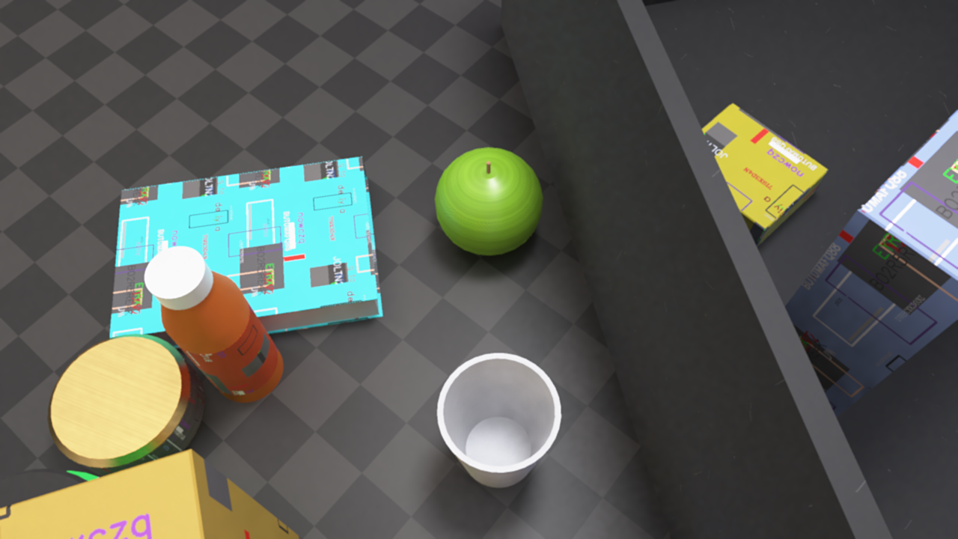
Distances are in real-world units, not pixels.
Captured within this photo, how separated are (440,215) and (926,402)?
0.33 metres

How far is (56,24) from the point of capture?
0.66m

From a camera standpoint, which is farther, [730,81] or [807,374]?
[730,81]

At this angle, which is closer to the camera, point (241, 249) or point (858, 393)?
point (858, 393)

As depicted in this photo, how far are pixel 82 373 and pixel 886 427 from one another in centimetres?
49.7

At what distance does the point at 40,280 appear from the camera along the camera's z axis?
0.54m

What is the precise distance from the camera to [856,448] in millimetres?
468

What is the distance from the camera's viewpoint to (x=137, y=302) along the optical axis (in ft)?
1.64

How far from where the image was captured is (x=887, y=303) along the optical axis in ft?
1.05

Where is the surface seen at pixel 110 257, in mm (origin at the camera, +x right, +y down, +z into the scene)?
(-264, -9, 548)

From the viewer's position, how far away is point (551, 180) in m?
0.57

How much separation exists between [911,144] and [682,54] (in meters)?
0.19

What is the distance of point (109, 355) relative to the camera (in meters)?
0.47

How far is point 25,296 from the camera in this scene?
1.749ft

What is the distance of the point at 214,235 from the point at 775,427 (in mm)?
387

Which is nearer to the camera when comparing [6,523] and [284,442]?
[6,523]

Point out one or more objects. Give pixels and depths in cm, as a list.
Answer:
- cup (498, 417): 48.1 cm
- box (761, 170): 53.7 cm

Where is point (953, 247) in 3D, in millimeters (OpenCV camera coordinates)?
(180, -8, 289)
